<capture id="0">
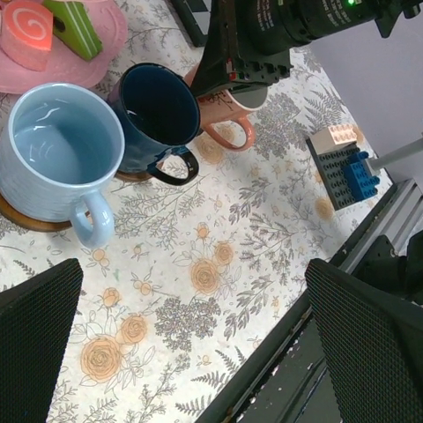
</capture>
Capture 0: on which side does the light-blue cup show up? left
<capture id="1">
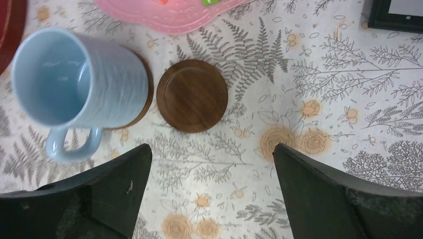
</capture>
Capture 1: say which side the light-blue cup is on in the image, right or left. left
